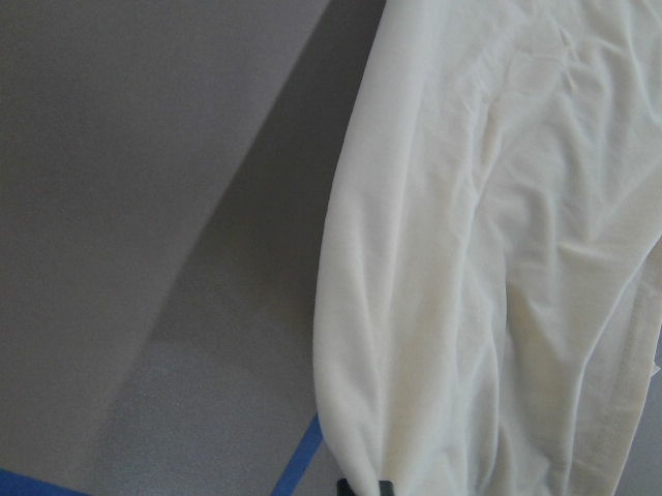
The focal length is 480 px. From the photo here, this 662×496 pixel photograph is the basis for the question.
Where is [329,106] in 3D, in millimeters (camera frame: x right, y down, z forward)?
(-1, -64, 215)

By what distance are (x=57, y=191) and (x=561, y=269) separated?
0.25 meters

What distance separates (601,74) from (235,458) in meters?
0.28

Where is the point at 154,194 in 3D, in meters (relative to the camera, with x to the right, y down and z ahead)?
(-0.069, -0.022, 0.189)

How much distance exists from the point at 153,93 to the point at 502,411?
236mm

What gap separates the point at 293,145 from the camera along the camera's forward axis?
0.21m

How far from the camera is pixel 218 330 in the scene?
0.20m

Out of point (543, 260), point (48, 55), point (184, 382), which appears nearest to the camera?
point (48, 55)

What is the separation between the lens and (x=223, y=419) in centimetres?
21.0

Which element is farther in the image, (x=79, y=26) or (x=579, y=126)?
(x=579, y=126)

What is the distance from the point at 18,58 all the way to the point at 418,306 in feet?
0.58

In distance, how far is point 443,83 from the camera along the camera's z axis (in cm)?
22.7

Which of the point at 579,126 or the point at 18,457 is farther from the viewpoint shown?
the point at 579,126

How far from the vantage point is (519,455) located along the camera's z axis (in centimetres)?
27.5

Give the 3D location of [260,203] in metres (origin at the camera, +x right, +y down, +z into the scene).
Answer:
(-0.031, -0.021, 0.206)

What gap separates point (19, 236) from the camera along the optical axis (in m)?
0.17

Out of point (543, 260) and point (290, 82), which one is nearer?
point (290, 82)

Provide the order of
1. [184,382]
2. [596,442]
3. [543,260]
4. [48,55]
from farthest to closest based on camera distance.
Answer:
[596,442] > [543,260] > [184,382] > [48,55]

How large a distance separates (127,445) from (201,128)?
0.13 meters

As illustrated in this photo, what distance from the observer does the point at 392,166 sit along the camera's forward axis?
187mm

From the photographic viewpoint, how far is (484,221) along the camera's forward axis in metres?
0.24

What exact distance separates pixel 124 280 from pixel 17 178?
0.05 meters

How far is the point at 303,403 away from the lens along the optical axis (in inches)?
8.89
